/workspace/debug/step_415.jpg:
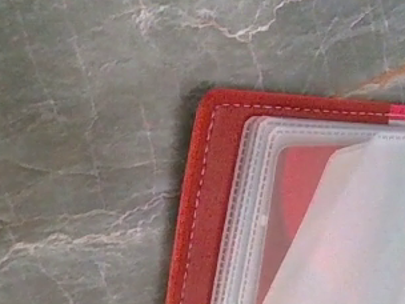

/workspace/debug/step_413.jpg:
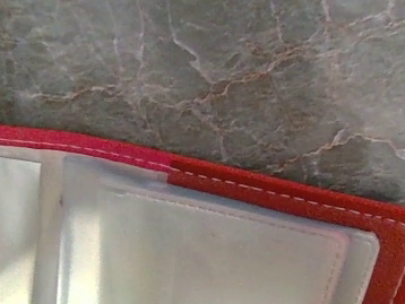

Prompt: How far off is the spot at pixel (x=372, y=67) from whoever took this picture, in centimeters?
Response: ~9.1 cm

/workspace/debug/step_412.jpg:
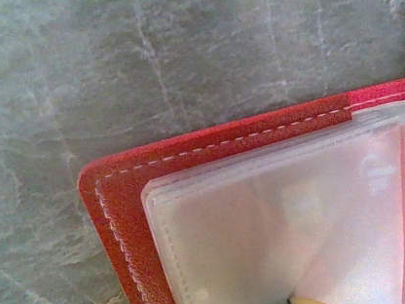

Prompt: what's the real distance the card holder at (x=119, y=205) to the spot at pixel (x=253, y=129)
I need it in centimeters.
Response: ~3.2 cm

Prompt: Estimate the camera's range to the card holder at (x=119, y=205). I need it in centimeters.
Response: ~8.0 cm

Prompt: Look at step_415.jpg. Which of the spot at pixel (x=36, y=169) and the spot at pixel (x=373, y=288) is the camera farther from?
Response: the spot at pixel (x=373, y=288)

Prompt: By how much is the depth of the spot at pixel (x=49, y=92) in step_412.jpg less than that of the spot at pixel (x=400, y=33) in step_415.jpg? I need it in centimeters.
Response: 7.6 cm

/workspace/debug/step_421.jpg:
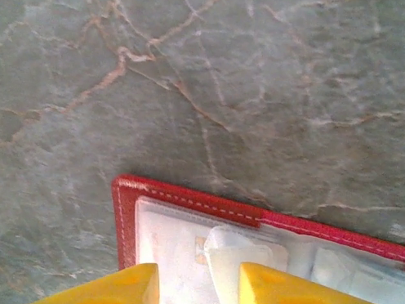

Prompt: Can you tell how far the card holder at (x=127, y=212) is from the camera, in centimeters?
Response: ~13.2 cm

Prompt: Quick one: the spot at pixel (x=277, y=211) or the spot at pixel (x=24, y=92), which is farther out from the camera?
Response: the spot at pixel (x=24, y=92)

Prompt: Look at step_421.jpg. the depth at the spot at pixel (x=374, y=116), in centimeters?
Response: ~8.3 cm

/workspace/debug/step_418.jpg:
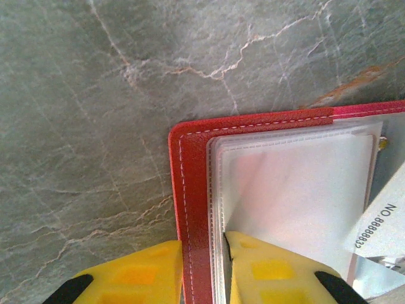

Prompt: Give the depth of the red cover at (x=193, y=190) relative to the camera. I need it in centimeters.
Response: ~8.6 cm

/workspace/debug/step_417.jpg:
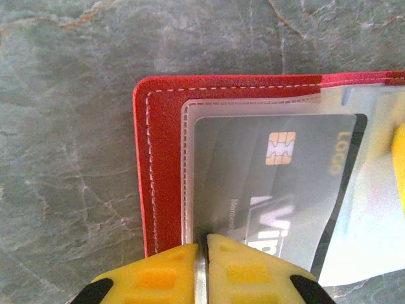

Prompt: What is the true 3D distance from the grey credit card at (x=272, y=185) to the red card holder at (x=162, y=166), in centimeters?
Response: ~3.8 cm

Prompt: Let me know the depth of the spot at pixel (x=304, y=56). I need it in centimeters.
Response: ~8.8 cm

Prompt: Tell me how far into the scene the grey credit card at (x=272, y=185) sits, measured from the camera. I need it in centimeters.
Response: ~8.8 cm

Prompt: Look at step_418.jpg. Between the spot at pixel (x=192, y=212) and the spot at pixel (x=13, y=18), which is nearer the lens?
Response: the spot at pixel (x=13, y=18)

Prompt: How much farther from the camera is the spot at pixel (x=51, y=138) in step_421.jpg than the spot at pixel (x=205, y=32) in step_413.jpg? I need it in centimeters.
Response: 4.5 cm

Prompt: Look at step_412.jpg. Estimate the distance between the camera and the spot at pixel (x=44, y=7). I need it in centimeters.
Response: ~7.0 cm

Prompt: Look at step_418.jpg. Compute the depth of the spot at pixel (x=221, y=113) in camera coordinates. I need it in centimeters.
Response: ~8.2 cm

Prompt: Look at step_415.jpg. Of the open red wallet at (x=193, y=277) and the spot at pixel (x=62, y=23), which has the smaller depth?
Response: the spot at pixel (x=62, y=23)

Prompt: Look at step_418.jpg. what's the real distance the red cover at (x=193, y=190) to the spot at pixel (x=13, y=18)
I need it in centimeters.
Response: ~6.7 cm

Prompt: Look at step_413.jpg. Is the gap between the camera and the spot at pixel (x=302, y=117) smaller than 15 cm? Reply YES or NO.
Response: YES

